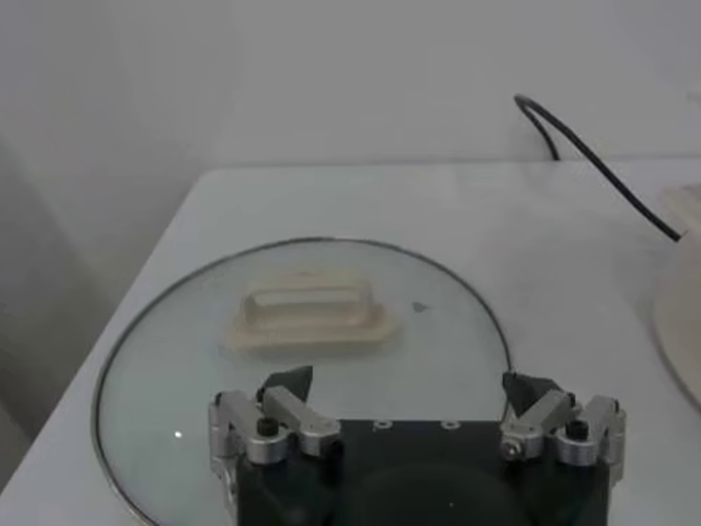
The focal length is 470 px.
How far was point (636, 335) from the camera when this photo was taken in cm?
32.8

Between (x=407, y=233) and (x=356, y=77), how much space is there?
0.200m

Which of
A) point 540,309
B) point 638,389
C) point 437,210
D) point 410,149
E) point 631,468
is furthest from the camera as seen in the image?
point 410,149

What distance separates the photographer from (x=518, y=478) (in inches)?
5.26

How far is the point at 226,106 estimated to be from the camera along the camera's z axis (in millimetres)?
541

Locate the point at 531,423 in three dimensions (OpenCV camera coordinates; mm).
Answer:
(59, 52, 148)

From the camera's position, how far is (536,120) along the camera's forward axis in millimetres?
546

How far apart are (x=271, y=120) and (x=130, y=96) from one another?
0.506 ft

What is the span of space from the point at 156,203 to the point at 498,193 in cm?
42.1

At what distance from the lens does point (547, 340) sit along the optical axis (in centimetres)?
32.9

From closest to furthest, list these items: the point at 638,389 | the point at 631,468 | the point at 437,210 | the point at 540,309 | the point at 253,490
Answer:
the point at 253,490, the point at 631,468, the point at 638,389, the point at 540,309, the point at 437,210

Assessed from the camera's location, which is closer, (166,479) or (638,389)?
(166,479)

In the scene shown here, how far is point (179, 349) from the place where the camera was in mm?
333

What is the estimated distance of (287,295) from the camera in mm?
294

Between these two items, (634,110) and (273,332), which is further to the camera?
(634,110)

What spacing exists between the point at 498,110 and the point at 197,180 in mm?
363

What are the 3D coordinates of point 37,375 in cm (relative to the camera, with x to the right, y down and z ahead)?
(-50.4, 18.1, 79.0)

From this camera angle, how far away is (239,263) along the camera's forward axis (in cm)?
41.0

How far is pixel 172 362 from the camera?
1.066 feet

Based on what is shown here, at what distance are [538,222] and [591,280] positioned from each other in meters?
0.095

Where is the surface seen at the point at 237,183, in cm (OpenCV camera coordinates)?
(-12.7, -9.0, 54.4)

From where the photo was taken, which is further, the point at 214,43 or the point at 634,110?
the point at 634,110

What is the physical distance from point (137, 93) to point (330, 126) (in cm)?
21.4
